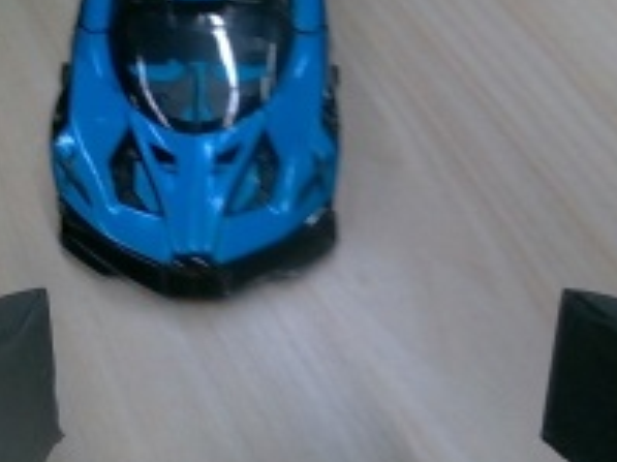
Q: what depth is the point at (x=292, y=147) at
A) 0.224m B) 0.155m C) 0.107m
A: B) 0.155m
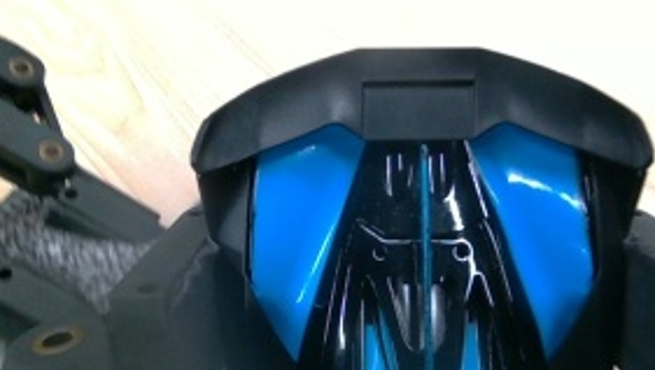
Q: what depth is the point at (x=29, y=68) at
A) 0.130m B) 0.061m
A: A) 0.130m
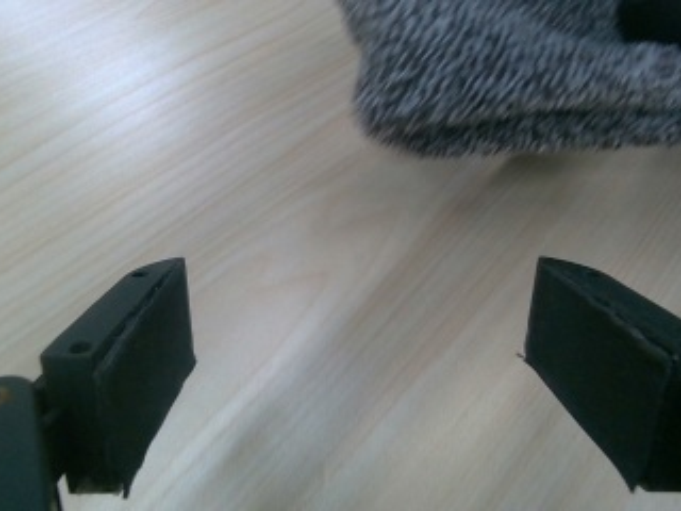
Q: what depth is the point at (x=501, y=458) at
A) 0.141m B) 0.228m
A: A) 0.141m
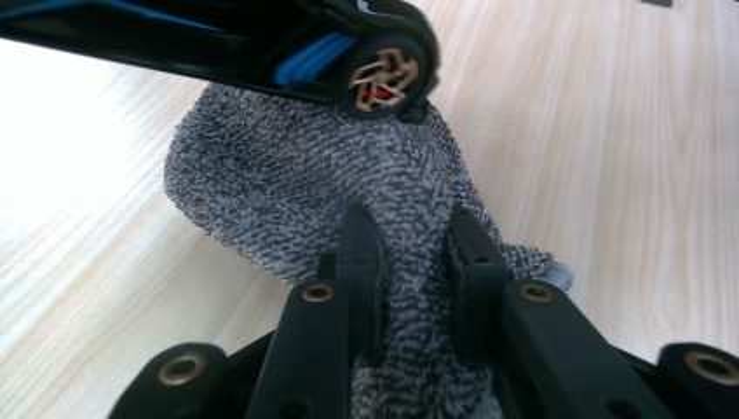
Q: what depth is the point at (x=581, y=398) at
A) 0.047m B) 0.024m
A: A) 0.047m
